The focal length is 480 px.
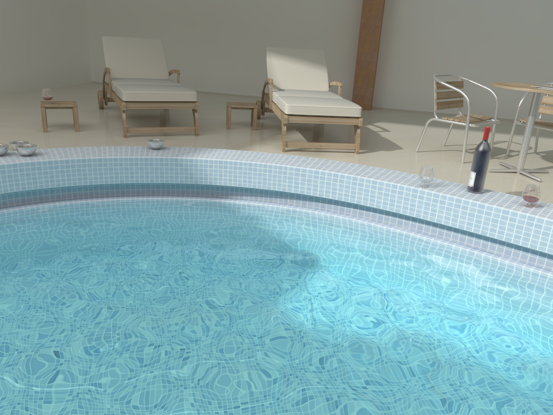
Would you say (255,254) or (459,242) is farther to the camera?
(459,242)

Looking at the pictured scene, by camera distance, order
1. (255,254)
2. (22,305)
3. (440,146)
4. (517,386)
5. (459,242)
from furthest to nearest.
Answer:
(440,146) > (459,242) > (255,254) > (22,305) > (517,386)

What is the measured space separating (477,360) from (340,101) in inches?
117

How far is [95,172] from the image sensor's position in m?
3.51

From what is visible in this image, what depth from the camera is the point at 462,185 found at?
3.36 metres

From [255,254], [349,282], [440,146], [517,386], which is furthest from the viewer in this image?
[440,146]

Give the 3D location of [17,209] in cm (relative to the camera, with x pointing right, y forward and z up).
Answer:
(-181, 333, -2)

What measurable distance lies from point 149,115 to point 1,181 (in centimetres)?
272

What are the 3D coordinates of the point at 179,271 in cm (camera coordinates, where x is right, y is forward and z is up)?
(-53, 262, -35)

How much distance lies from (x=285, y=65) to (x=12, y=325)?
424 centimetres

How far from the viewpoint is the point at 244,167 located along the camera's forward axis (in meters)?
3.64

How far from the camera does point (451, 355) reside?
2056mm

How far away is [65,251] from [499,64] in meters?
6.53

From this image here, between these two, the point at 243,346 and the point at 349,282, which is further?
the point at 349,282

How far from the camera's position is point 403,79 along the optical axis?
24.0 feet

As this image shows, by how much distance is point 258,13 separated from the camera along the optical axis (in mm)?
7528

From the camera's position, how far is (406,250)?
10.1ft

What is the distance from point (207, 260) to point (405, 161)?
2.27 metres

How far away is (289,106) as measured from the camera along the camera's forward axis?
13.8 ft

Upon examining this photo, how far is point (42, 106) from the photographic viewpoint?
4.44 meters

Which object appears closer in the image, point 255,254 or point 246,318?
point 246,318

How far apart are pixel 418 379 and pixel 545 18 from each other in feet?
21.6

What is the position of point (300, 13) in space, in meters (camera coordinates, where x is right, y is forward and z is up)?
(0.37, 7.38, 2.99)
